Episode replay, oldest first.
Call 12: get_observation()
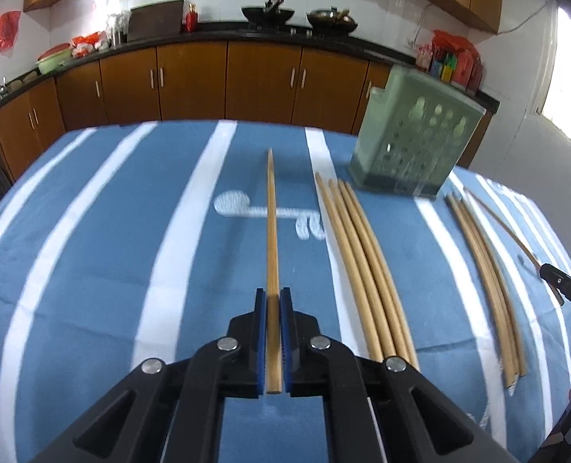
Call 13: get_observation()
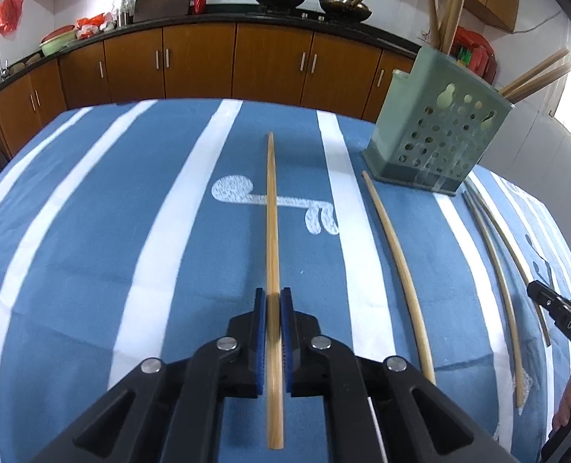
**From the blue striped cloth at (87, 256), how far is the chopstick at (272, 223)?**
~13.4 cm

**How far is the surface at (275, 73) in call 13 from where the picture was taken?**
~109.1 cm

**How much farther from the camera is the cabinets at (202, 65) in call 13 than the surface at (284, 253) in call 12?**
81.6 cm

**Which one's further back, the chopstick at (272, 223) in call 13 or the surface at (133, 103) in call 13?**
The surface at (133, 103) in call 13

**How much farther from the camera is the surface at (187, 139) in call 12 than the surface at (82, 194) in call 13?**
13.8 cm

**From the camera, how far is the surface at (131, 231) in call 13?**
~14.8 cm

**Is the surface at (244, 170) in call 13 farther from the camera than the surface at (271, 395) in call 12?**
Yes

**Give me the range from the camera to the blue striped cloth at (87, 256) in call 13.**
~12.8 cm

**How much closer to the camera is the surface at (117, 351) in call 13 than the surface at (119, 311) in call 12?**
3.5 cm

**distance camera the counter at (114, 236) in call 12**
~17.4 cm

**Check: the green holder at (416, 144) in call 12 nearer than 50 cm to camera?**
Yes

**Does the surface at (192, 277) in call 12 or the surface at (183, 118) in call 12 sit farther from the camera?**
The surface at (183, 118) in call 12

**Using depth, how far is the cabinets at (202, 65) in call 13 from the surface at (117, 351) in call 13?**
~134.9 cm

